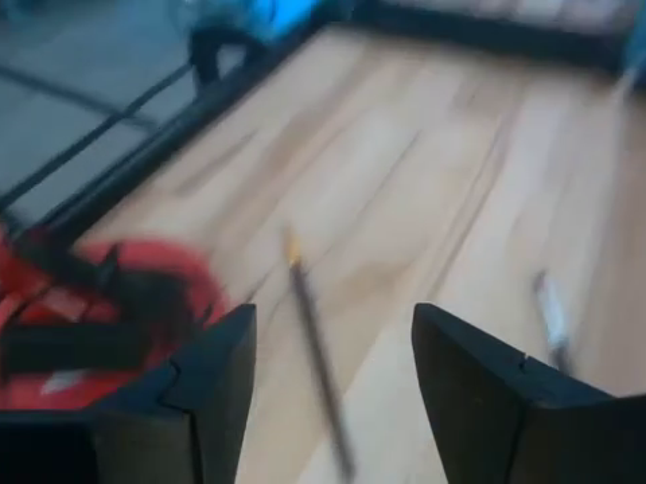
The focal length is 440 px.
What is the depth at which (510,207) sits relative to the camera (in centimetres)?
31.3

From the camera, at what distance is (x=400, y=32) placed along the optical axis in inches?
19.24

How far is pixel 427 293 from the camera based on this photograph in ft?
0.887

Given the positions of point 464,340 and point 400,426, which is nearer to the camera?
point 464,340

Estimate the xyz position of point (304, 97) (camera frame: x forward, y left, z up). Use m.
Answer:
(0.423, 0.018, 0.140)

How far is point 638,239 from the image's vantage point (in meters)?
0.289

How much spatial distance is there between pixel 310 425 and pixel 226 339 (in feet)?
0.522

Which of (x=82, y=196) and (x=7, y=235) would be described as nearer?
(x=7, y=235)

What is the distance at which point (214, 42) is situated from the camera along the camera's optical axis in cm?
46.5

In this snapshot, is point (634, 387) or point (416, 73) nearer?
point (634, 387)

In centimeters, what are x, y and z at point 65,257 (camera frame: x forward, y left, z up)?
(18.3, 11.3, -0.7)

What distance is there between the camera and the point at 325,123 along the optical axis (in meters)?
0.392

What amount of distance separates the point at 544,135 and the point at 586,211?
86 mm

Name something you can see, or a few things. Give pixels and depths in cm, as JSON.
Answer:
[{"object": "thin brush", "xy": [314, 335], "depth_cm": 25.5}]

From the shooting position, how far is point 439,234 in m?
0.301

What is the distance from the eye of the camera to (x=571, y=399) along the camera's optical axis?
63 mm

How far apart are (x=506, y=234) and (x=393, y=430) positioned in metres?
0.154

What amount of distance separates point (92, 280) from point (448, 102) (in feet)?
1.106
